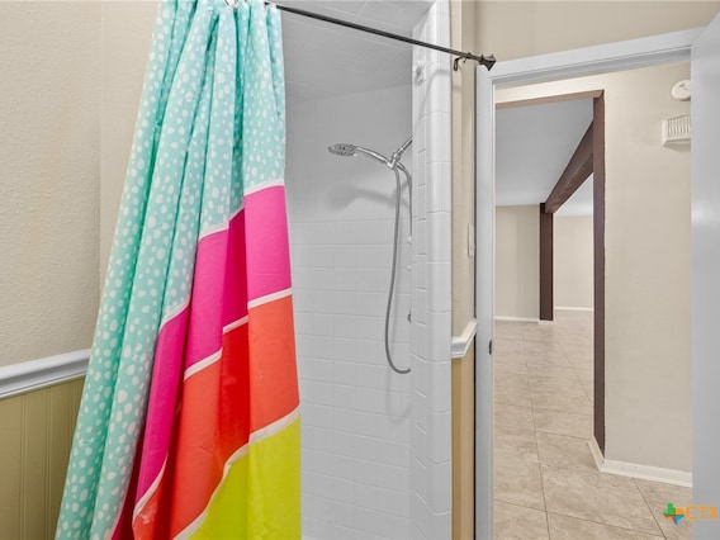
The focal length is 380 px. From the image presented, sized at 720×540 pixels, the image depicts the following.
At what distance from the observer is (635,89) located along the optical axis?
2110mm

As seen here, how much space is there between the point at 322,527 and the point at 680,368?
6.69 feet

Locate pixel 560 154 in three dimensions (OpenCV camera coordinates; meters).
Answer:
(2.08, -1.20, 3.95)

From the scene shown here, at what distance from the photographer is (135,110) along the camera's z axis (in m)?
0.84

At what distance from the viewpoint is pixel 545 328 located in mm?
6625

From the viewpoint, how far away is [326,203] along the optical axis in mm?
1871

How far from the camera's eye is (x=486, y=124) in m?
1.44

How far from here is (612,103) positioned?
2.16 meters

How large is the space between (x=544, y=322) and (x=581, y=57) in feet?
22.0

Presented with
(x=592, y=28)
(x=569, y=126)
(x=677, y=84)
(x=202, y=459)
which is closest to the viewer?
(x=202, y=459)

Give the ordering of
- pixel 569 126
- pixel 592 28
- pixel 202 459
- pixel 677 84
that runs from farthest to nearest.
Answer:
pixel 569 126
pixel 677 84
pixel 592 28
pixel 202 459

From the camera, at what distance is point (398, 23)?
1.24 metres

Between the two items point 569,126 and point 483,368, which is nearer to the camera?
point 483,368

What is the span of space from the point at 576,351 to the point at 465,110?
452 cm

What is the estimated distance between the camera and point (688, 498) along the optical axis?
1928mm

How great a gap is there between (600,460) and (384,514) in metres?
1.38

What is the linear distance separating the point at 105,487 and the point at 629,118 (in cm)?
273

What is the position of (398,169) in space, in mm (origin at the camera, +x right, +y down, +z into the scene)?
(173, -449, 1707)

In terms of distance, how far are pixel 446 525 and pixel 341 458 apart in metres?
0.77

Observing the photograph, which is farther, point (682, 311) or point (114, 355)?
point (682, 311)

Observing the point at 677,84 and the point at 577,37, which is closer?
the point at 577,37

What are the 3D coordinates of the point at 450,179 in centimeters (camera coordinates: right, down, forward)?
(28, -28, 118)

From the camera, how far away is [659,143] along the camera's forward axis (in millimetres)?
2052
